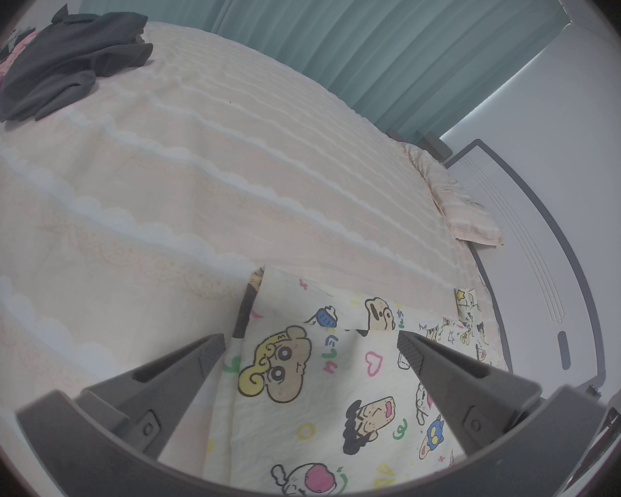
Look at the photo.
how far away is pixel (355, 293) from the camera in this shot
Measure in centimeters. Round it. approx. 15 cm
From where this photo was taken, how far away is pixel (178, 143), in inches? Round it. approx. 5 in
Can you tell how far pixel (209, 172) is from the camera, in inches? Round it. approx. 5 in
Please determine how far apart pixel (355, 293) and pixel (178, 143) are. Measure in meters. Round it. approx. 0.21 m
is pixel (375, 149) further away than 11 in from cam yes
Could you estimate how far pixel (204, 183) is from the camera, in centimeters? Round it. approx. 13 cm
